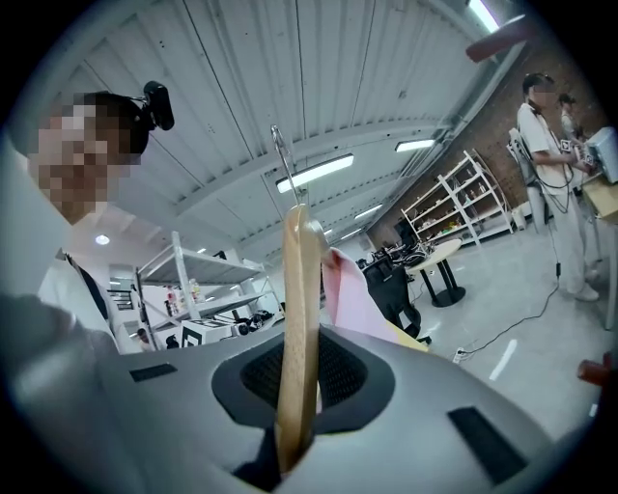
Estimate how far from the lens point (247, 205) is.
=> around 2.43 m
Estimate how far from the lens point (238, 128) is.
=> around 1.19 m
Estimate how far from the lens point (257, 192) is.
=> around 2.27 m
Estimate how far from the lens point (403, 130) is.
=> around 1.90 m
Estimate how far from the lens point (354, 237) is.
=> around 6.01 m
Estimate how far from the lens point (222, 171) is.
=> around 1.58 m
What's the camera depth reading for point (194, 198)?
=> around 1.58 m
